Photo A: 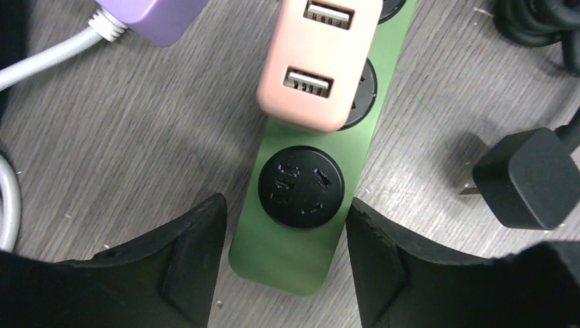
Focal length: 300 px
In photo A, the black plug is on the right.
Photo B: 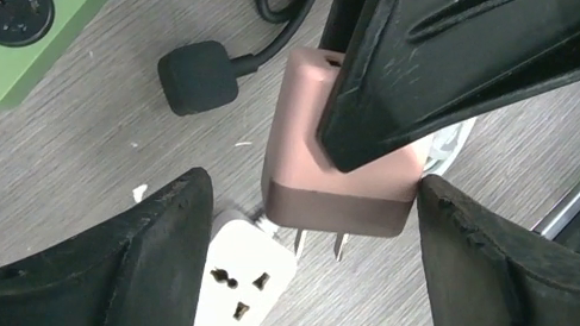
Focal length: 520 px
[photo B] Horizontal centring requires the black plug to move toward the right.
